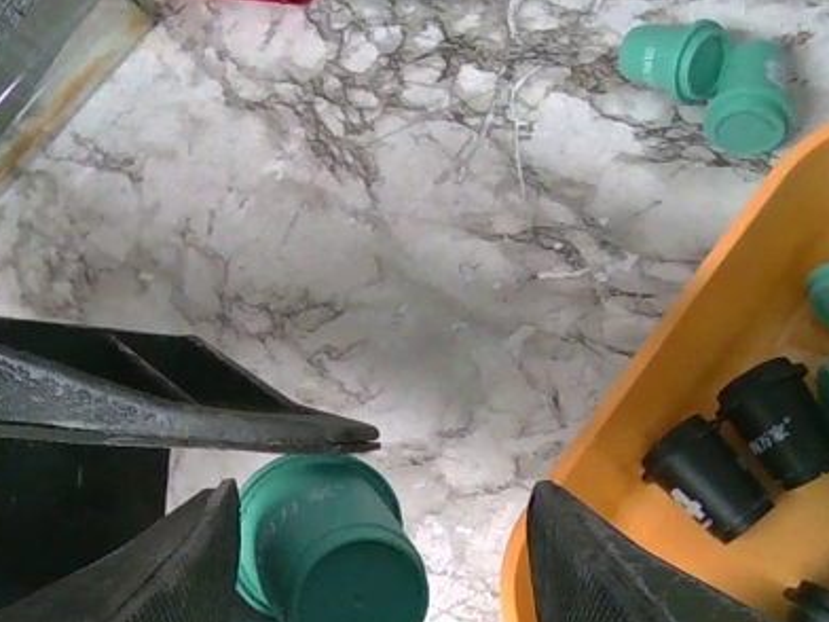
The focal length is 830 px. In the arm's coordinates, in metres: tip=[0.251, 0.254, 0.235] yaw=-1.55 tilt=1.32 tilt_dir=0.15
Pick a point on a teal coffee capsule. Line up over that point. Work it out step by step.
Teal coffee capsule: pixel (333, 570)
Spot straight below the gripper: (364, 509)
Offset right in the picture: about 0.001 m
Offset up in the picture: about -0.013 m
Picture right, in the arm's axes = (cos(yaw), sin(yaw)) = (cos(-1.55), sin(-1.55)) = (0.021, -1.000)
Picture up, in the arm's axes = (-sin(yaw), cos(yaw)) = (1.000, 0.021)
Move = offset right * picture right + offset up * picture up = 0.001 * (0.021, -1.000) + (-0.013) * (1.000, 0.021) = (-0.013, -0.001) m
New position = tip + move = (0.251, 0.254) + (-0.013, -0.001) = (0.238, 0.253) m
Length of the move = sqrt((-0.013)^2 + (-0.001)^2) = 0.013 m
Lined up already (within 0.02 m)? 0.013 < 0.02, so yes
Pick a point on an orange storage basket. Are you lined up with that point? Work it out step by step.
Orange storage basket: pixel (709, 331)
Spot straight below the gripper: (364, 509)
Offset right in the picture: about 0.052 m
Offset up in the picture: about 0.108 m
Picture right, in the arm's axes = (cos(yaw), sin(yaw)) = (cos(-1.55), sin(-1.55)) = (0.021, -1.000)
Picture up, in the arm's axes = (-sin(yaw), cos(yaw)) = (1.000, 0.021)
Move = offset right * picture right + offset up * picture up = 0.052 * (0.021, -1.000) + 0.108 * (1.000, 0.021) = (0.109, -0.050) m
New position = tip + move = (0.251, 0.254) + (0.109, -0.050) = (0.360, 0.204) m
Length of the move = sqrt(0.109^2 + (-0.050)^2) = 0.120 m
Lined up (within 0.02 m)? 0.120 >= 0.02, so no
